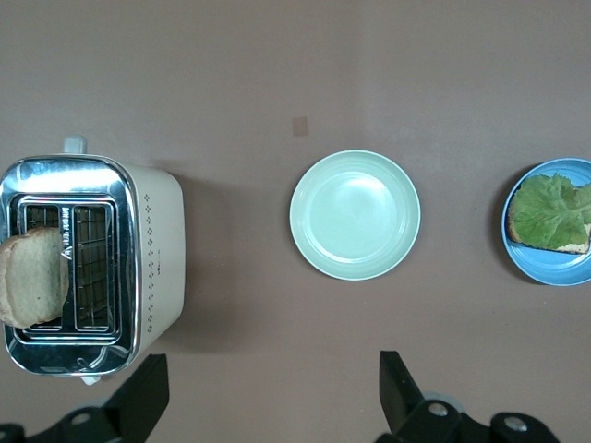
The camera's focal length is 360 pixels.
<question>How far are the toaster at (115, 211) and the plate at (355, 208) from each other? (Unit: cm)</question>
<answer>33.7cm.</answer>
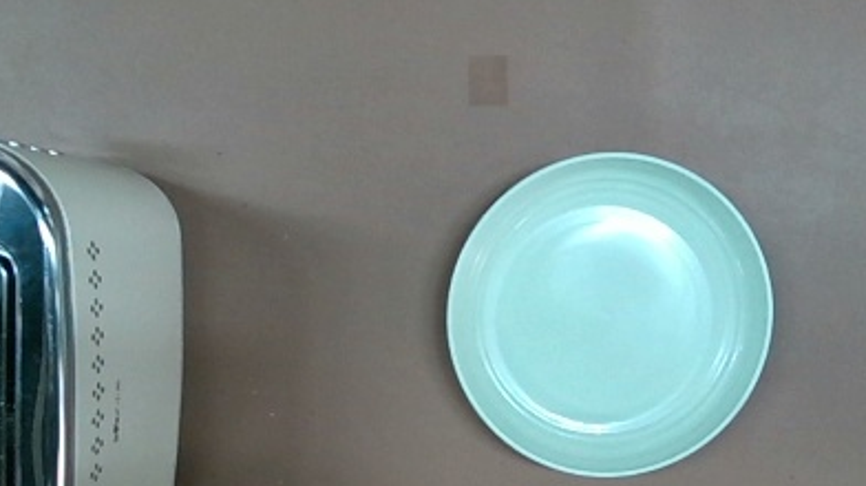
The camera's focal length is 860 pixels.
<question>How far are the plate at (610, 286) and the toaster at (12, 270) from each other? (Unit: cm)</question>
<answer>33.6cm.</answer>
